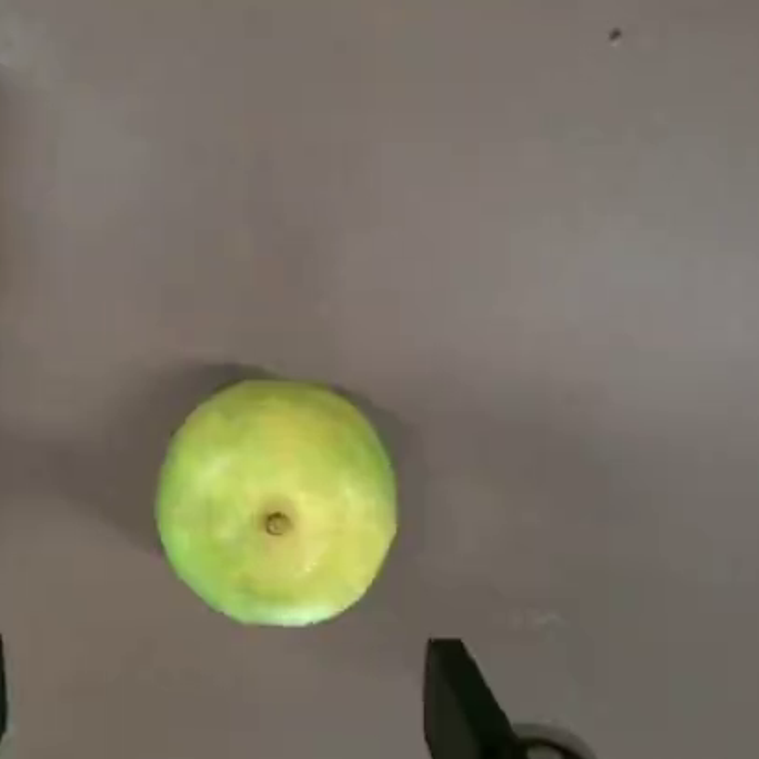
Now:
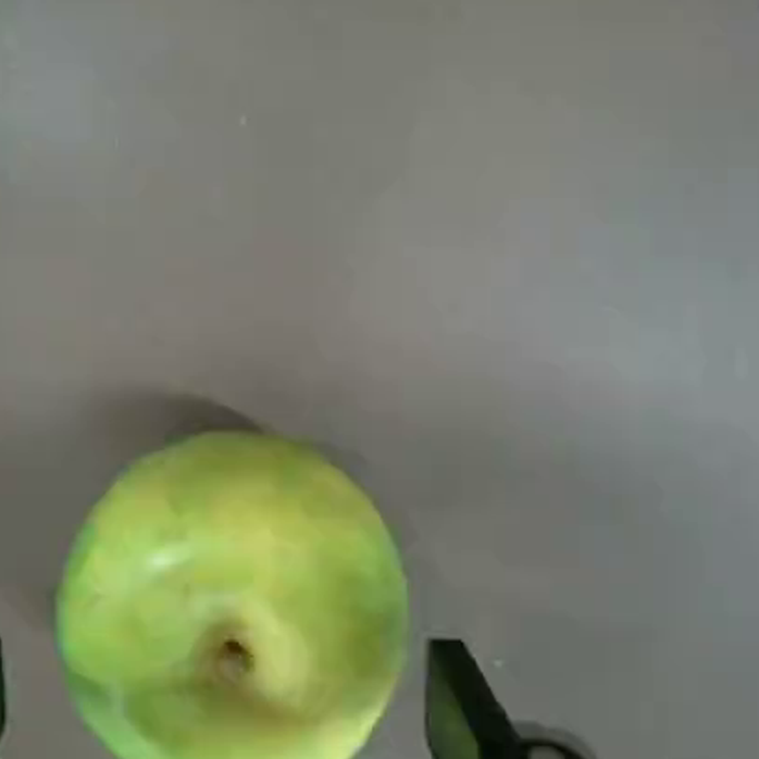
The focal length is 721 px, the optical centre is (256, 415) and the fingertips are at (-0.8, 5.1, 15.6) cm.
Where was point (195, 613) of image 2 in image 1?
[249, 494]
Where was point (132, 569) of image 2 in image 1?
[203, 467]
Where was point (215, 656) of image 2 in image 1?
[266, 521]
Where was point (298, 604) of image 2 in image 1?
[318, 484]
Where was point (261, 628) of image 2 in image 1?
[295, 502]
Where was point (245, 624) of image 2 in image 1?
[284, 500]
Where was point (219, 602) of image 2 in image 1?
[265, 486]
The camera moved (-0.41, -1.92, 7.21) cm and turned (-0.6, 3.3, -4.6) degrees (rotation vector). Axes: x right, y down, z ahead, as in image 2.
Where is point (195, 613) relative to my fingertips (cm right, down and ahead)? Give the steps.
Same point in image 1: (249, 494)
Lens distortion: small
Without the rotation = (249, 494) rotated by (0.6, -3.3, 4.6) degrees = (201, 484)
Disparity in y = 484 − 613 = -129 px
Pixels from centre = 484 − 415 = 69 px
Depth = (focal length × move down − pixels from centre × move ahead) / disparity = (721 × (-1.92) − 69 × 7.21) / (-129) = (-1384.32 − 497.49) / (-129) = -1881.81 / (-129) = 14.6 cm
Right of the camera = (x − centre x) × depth / focal length = (195 − 256) × 14.6 / 721 = -1.2 cm
Down from the camera = (y − centre y) × depth / focal length = (613 − 415) × 14.6 / 721 = 4.0 cm
From the fingertips = (right, down, depth) − fingertips = (-1.2, 4.0, 14.6) − (-0.8, 5.1, 15.6) = (-0.4, -1.1, -1.0) cm
Between the fingers? maybe
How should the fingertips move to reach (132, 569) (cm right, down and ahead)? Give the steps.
Same point in image 1: (203, 467)
Lens distortion: small
Without the rotation = (203, 467) rotated by (0.6, -3.3, 4.6) degrees = (157, 454)
Disparity in y = 454 − 569 = -115 px
Pixels from centre = 454 − 415 = 39 px
Depth = (focal length × move down − pixels from centre × move ahead) / disparity = (721 × (-1.92) − 39 × 7.21) / (-115) = (-1384.32 − 281.19) / (-115) = -1665.51 / (-115) = 14.5 cm
Right of the camera = (x − centre x) × depth / focal length = (132 − 256) × 14.5 / 721 = -2.5 cm
Down from the camera = (y − centre y) × depth / focal length = (569 − 415) × 14.5 / 721 = 3.1 cm
From the fingertips = (right, down, depth) − fingertips = (-2.5, 3.1, 14.5) − (-0.8, 5.1, 15.6) = (-1.7, -2.0, -1.1) cm
Between the fingers? no
